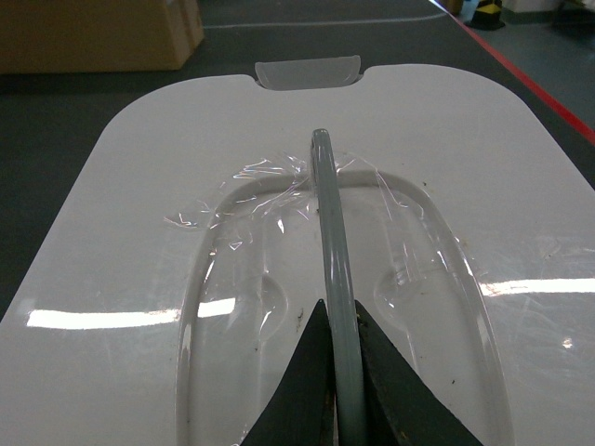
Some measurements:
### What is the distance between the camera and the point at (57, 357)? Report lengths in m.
0.117 m

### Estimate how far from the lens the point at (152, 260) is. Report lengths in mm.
141 mm

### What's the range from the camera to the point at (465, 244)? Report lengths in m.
0.141 m

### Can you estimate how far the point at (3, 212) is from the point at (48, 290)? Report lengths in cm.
49.5 cm

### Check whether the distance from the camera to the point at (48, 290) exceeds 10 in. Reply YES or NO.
NO

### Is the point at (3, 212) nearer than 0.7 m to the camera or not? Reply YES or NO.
YES

